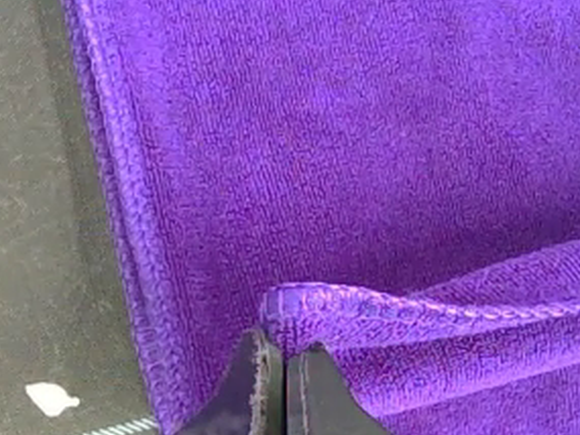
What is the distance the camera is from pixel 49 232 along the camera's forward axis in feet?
0.628

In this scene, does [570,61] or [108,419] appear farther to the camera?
[570,61]

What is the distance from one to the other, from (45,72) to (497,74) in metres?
0.121

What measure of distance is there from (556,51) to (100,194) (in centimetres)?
13.5

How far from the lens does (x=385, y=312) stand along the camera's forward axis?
15.3 cm

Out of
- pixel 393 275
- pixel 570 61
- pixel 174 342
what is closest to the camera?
pixel 174 342

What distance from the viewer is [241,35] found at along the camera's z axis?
0.204 metres

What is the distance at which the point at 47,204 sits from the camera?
0.628 feet

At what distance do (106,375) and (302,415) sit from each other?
10.0 centimetres

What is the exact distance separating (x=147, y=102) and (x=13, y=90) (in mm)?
31

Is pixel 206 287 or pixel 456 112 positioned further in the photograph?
pixel 456 112

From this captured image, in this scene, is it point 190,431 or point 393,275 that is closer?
point 190,431

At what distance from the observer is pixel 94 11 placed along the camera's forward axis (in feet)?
0.630

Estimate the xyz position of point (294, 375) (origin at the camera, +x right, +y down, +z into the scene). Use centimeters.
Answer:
(0.1, 2.7, 13.3)

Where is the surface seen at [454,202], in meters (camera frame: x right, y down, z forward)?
(0.045, -0.004, 0.219)

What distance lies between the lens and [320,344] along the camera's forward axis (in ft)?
0.484

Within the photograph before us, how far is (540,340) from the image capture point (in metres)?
0.173

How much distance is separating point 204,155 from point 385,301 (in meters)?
0.068

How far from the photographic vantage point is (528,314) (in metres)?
0.166

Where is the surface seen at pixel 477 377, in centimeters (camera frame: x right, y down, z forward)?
(4.1, 3.5, 17.3)

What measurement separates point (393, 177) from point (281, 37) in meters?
0.047

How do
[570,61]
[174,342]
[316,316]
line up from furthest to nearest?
1. [570,61]
2. [174,342]
3. [316,316]

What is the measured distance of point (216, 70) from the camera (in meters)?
0.202
